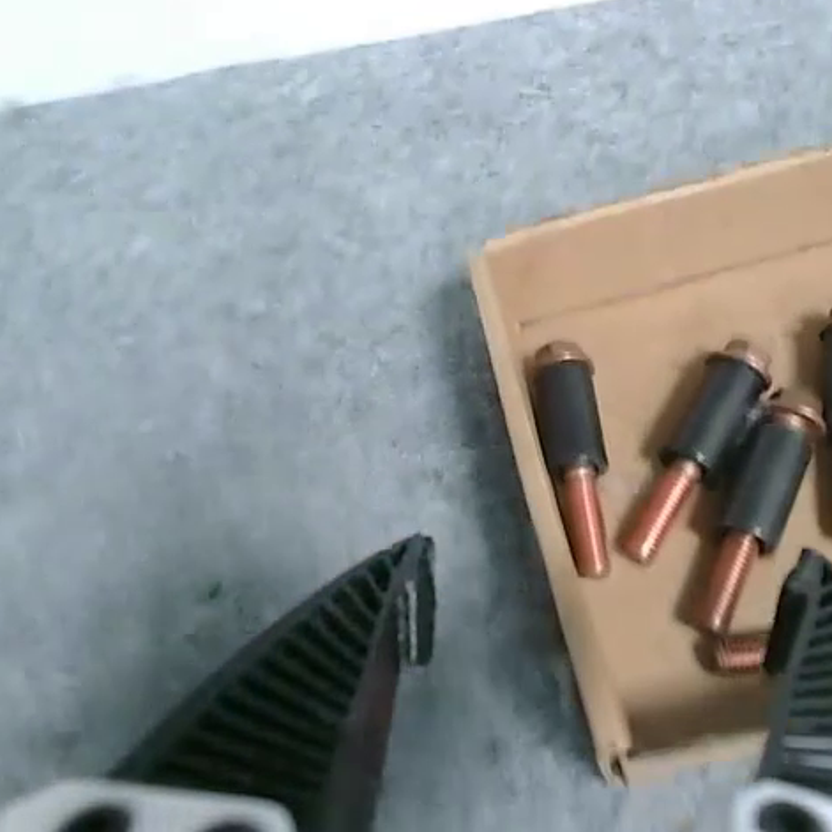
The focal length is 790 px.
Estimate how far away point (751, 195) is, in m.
0.248
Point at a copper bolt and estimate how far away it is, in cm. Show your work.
Position in the image: (679, 479)
Endpoints: (631, 558), (689, 461)
Size in the image = √((689 − 631)² + (558 − 461)²) = 113 px
True size ≈ 3.2 cm
Depth = focal length × true size ÷ size in the image = 790 × 3.2 ÷ 113 = 22.4 cm
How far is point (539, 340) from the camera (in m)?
0.269
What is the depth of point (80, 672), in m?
0.232
